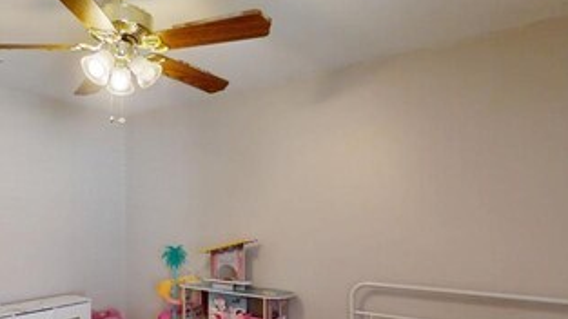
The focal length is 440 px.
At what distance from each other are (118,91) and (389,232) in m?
1.92

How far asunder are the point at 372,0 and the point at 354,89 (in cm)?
89

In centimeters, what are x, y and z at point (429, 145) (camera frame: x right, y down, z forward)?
(83, -6, 289)

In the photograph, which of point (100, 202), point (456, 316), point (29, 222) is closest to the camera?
point (456, 316)

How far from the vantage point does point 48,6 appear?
202 centimetres

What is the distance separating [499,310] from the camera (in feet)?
8.55

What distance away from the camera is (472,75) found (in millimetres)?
2835

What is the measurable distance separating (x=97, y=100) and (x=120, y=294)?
6.03ft

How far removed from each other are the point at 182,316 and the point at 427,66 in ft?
7.94

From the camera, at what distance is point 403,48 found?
294 cm

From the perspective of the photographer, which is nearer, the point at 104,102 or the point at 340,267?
the point at 340,267

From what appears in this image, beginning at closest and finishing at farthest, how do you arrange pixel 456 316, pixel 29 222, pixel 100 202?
pixel 456 316, pixel 29 222, pixel 100 202

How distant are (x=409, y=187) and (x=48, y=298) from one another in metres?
2.89

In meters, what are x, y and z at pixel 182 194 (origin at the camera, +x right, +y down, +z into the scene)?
(-0.91, 0.31, 3.73)

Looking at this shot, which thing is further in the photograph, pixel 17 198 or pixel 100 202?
pixel 100 202

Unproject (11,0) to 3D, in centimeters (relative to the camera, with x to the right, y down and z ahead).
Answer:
(-128, -74, 195)

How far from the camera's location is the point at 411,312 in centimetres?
280

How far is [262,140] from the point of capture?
3.43 meters

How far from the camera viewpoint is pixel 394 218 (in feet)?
9.60

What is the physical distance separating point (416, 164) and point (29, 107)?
2904mm

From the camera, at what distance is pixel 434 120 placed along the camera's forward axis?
289 centimetres

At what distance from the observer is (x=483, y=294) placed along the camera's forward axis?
8.55 ft
